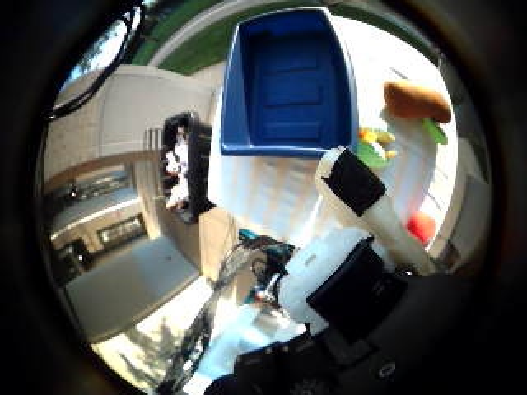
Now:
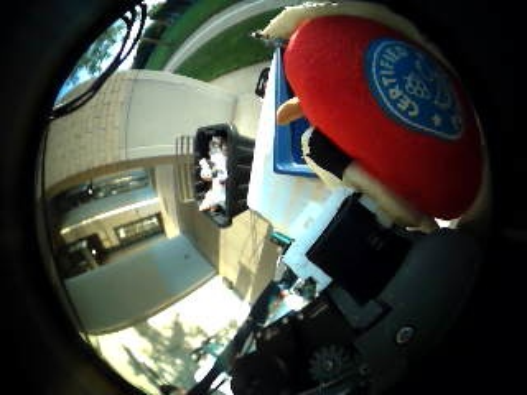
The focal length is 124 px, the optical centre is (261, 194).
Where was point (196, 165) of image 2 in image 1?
[164, 158]
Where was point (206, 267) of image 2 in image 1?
[189, 268]
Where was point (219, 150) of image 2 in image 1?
[184, 141]
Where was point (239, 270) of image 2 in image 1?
[220, 270]
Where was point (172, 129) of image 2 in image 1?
[145, 123]
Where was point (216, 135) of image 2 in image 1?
[180, 125]
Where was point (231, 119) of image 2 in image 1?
[206, 112]
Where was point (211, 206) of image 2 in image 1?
[178, 203]
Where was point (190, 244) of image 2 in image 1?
[171, 245]
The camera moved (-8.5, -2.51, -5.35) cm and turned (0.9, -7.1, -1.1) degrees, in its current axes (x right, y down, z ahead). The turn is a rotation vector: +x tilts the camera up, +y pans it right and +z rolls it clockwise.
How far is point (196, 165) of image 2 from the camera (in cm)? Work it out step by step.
In image 1: (164, 158)
Lens distortion: too large to triangulate
Estimated depth ~ 75.3 cm
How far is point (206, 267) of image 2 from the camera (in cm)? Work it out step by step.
In image 1: (189, 268)
Lens distortion: too large to triangulate
Estimated depth ~ 290.2 cm
